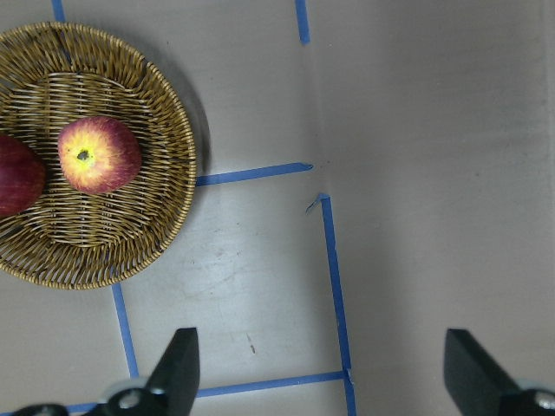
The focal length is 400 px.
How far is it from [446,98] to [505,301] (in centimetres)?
22.8

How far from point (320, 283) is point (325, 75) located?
0.22 metres

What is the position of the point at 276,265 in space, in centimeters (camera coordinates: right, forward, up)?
(-0.6, 43.3, -6.3)

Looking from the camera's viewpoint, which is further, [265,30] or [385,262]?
[385,262]

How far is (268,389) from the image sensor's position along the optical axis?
452mm

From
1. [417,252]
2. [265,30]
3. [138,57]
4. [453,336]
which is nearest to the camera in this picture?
[453,336]

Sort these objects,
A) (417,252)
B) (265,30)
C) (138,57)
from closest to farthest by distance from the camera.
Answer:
(138,57)
(265,30)
(417,252)

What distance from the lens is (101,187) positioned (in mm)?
359

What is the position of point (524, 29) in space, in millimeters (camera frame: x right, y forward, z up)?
(242, 397, 177)

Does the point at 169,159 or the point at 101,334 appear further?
the point at 101,334

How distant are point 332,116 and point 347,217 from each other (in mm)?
106

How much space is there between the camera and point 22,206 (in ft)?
1.23

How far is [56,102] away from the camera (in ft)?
1.32

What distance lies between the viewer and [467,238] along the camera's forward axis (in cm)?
42.8

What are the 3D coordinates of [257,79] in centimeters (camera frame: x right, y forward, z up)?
(-2.4, 40.6, 13.0)

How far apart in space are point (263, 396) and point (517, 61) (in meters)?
0.45

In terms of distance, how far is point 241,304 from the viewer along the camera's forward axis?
17.25 inches

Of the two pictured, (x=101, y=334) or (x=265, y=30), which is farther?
(x=101, y=334)

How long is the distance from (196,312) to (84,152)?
20.3 centimetres

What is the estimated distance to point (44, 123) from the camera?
406 mm

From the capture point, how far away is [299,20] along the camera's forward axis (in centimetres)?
39.9

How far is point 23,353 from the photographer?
0.45 m

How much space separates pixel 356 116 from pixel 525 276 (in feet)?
0.82
